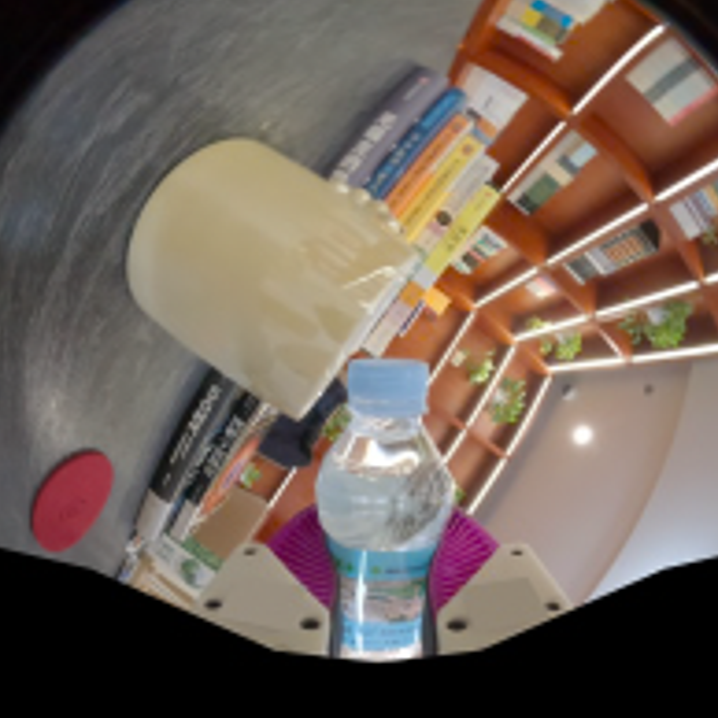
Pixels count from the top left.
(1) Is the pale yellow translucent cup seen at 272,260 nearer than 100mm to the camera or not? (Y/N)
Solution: Y
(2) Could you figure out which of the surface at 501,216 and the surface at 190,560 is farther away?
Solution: the surface at 501,216
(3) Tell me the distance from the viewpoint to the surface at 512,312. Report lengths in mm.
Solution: about 2423mm
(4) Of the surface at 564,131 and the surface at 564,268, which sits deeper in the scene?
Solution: the surface at 564,268
